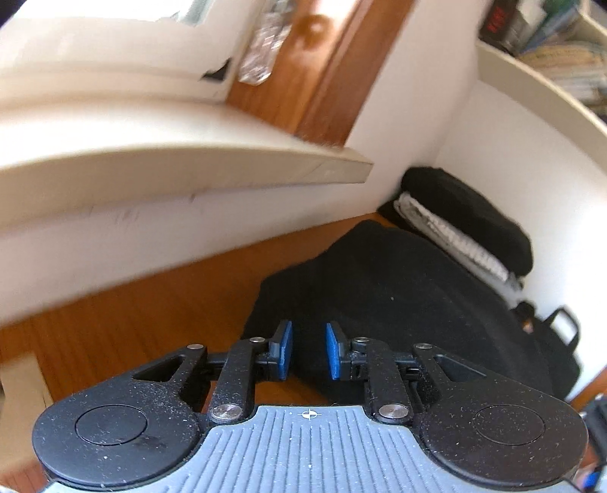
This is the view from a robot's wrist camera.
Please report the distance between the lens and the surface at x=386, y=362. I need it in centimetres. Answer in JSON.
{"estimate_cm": 8}

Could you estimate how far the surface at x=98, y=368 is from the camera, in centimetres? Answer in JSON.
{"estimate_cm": 12}

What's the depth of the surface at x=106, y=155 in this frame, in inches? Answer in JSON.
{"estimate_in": 3}

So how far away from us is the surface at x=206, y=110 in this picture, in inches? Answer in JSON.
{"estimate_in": 8}

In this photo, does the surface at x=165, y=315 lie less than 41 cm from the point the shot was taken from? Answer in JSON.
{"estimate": true}

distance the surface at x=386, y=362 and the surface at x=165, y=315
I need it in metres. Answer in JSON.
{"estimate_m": 0.16}

